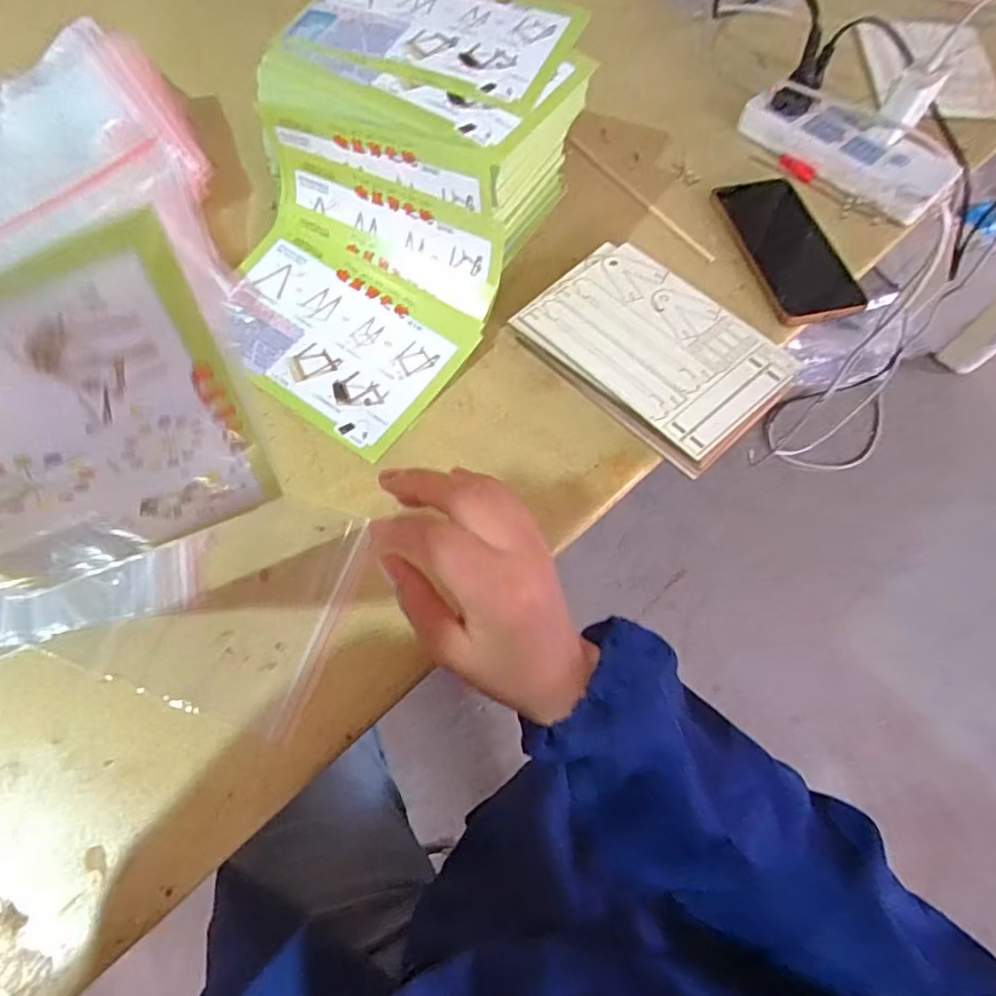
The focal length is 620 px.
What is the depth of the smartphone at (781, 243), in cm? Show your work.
Edges: (751, 182), (828, 318)
Physical size across the line of sight ≈ 13.7 cm
Apparent size = √((828 - 751)² + (318 - 182)²) = 156 px
Distance = focal length · physical size / apparent size = 620 · 13.7 / 156 = 54.4 cm
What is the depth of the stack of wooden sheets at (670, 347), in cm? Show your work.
Edges: (565, 274), (752, 425)
Physical size across the line of sight ≈ 19.0 cm
Apparent size = √((752 - 565)² + (425 - 274)²) = 240 px
Distance = focal length · physical size / apparent size = 620 · 19.0 / 240 = 49.1 cm
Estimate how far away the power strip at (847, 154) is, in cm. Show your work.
Edges: (749, 100), (942, 198)
Physical size across the line of sight ≈ 20.4 cm
Apparent size = √((942 - 749)² + (198 - 100)²) = 216 px
Distance = focal length · physical size / apparent size = 620 · 20.4 / 216 = 58.6 cm
